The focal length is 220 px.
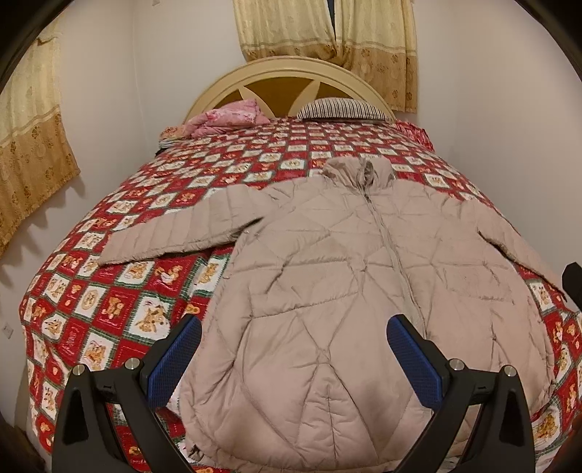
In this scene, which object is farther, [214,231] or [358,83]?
[358,83]

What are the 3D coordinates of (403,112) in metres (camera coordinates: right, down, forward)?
(0.942, -1.177, 1.485)

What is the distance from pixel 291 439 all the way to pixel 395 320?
0.161 metres

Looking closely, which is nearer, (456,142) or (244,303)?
(244,303)

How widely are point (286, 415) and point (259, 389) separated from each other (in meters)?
0.037

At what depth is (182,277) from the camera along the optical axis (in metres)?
0.332

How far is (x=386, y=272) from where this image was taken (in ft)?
0.889

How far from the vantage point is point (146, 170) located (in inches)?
34.77

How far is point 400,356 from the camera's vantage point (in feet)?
0.280

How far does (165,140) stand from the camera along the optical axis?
1518 millimetres

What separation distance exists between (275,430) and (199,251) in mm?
320

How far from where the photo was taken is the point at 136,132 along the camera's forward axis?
150.3cm

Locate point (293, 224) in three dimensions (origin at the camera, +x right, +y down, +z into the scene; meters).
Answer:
(-0.001, -0.042, 0.369)

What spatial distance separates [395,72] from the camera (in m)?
1.226

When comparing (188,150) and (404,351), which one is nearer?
(404,351)

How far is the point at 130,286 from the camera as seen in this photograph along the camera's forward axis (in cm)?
31.6

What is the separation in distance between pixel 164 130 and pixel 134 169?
460 millimetres

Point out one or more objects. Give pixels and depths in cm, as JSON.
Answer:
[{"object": "bed", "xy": [109, 309], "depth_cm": 27.5}, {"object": "jacket", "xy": [338, 291], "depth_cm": 25.1}, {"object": "headboard", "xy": [287, 73], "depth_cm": 133.9}]
